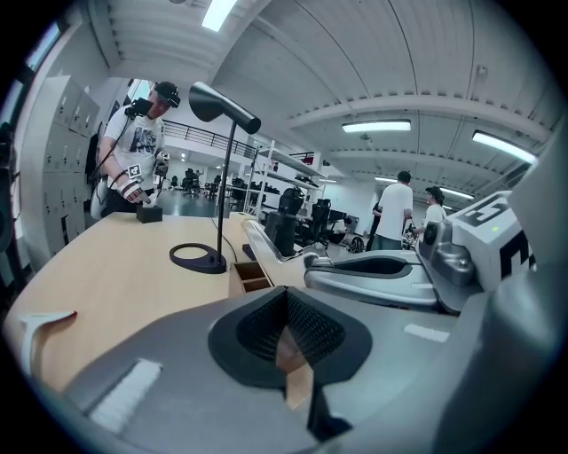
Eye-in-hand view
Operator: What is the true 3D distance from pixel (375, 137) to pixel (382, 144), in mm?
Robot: about 1429 mm
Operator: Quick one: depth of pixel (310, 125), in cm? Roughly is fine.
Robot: about 1078 cm
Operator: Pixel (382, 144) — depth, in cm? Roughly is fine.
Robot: about 1066 cm
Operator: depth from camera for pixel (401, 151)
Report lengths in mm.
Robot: about 10245 mm
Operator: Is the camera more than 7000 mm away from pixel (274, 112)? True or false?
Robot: true
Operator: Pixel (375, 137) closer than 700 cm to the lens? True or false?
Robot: false
